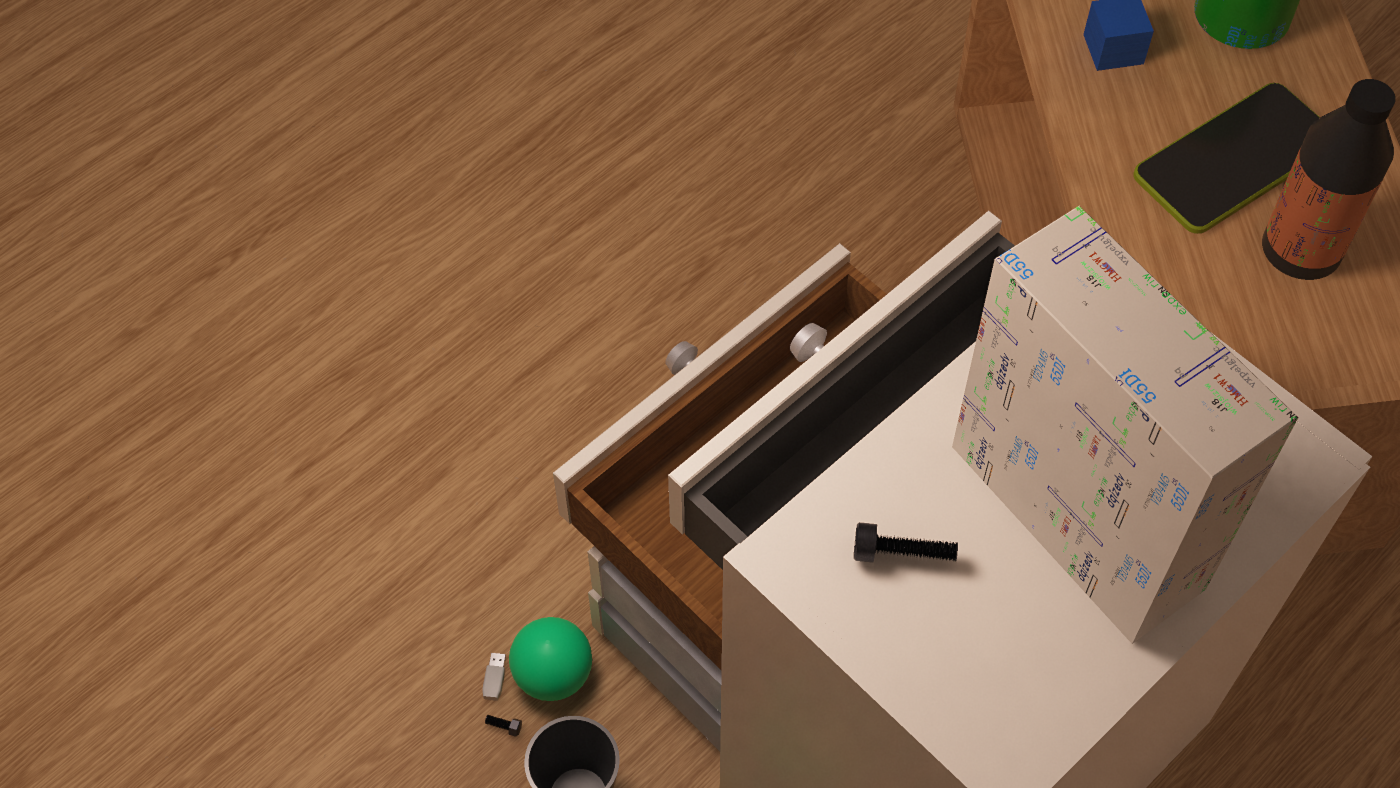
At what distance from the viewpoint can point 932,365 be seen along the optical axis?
4.144ft

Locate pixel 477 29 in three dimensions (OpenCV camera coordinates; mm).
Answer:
(-225, -369, 1880)

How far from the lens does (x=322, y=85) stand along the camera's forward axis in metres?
1.843

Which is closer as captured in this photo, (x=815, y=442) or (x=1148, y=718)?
(x=1148, y=718)

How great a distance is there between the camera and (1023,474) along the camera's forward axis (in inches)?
42.27

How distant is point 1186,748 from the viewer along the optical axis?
148.3 cm

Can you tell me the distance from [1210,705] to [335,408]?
784mm

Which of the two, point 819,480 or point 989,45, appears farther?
point 989,45

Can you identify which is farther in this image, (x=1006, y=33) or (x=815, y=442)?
(x=1006, y=33)

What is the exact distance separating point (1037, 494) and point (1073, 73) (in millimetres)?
554

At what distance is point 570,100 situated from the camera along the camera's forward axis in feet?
6.009

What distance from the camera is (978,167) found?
5.796ft

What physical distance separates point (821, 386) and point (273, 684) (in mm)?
586

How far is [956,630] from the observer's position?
3.529ft

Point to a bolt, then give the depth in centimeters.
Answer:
[505, 724], 148.6 centimeters

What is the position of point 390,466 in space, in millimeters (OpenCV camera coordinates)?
(-270, 63, 1619)

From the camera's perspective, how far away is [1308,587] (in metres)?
1.556

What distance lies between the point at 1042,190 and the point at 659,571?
0.649 metres
